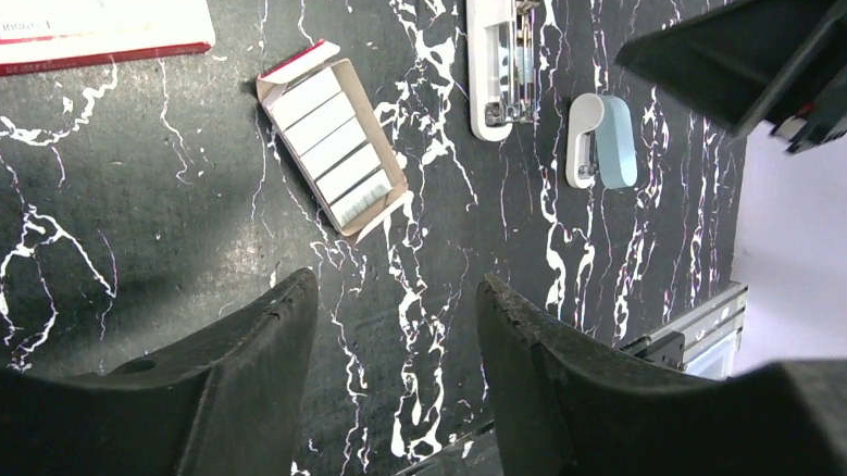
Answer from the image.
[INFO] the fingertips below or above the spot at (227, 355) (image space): above
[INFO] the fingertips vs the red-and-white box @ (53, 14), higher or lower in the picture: lower
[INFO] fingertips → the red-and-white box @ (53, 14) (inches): 5.2
